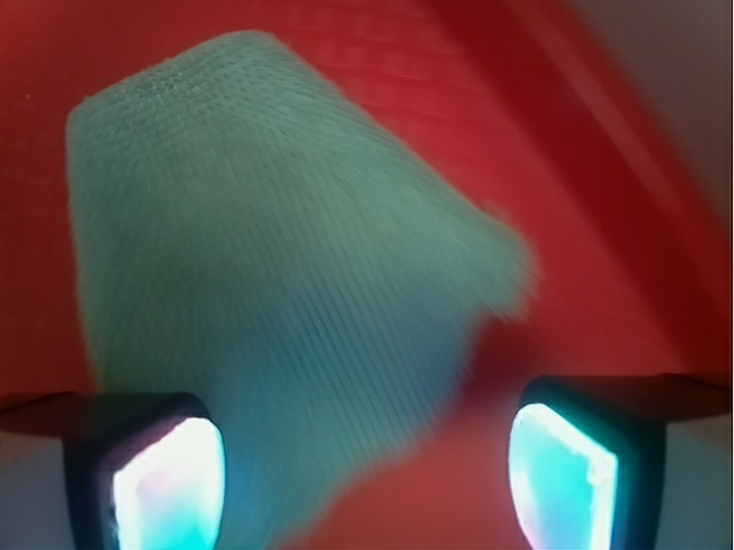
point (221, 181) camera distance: 9.3 cm
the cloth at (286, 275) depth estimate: 9.3 cm
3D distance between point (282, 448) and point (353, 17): 11.1 cm
